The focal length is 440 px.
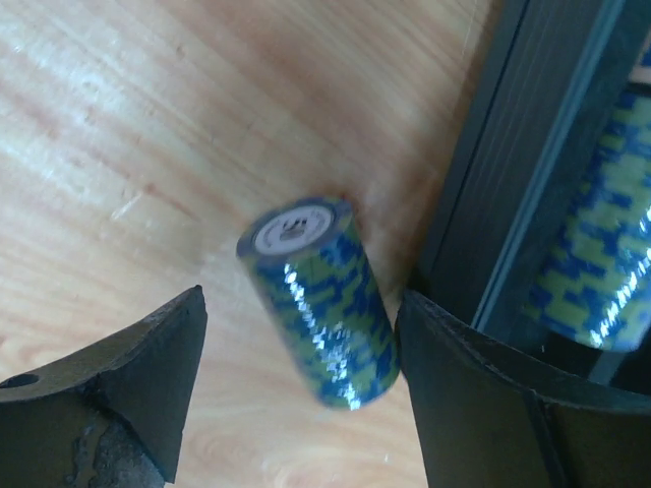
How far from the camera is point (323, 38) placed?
139 millimetres

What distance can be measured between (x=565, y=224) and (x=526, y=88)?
40 millimetres

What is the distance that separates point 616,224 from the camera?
0.387 feet

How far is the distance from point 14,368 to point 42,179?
0.256ft

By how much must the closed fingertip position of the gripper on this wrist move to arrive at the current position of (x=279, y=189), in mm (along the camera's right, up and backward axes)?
(-8, 38, -8)

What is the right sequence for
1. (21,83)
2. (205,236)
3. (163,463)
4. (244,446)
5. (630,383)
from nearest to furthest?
(163,463) → (21,83) → (205,236) → (630,383) → (244,446)

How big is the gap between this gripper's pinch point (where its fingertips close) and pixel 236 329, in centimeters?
4.3

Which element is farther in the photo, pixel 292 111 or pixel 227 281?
pixel 227 281

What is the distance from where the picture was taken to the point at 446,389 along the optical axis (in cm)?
10.1

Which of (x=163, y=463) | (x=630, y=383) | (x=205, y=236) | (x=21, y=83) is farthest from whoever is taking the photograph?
(x=630, y=383)

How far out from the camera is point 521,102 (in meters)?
0.13

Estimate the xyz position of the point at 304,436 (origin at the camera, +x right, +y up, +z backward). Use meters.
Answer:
(-0.010, -0.094, -0.213)

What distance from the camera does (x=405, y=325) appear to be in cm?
13.9

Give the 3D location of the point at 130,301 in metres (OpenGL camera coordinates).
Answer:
(-0.073, -0.022, -0.161)

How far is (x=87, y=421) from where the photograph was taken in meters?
0.07

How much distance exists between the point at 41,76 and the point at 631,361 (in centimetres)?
24.4

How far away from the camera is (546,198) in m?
0.12

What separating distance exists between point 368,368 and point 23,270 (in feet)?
0.40

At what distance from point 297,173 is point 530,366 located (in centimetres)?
9.8

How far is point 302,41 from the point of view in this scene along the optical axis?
138mm

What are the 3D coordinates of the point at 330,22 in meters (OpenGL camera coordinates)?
(0.001, 0.069, -0.138)

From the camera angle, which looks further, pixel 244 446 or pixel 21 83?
pixel 244 446

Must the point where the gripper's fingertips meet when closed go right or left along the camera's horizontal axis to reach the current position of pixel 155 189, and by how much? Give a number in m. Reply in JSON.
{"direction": "left", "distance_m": 0.049}

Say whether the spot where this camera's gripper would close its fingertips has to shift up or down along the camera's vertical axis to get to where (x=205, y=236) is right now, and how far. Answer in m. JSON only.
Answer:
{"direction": "up", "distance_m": 0.022}

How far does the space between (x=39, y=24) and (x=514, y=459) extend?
0.15 metres

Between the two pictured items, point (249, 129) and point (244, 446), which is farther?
point (244, 446)

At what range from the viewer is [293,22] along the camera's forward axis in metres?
0.14
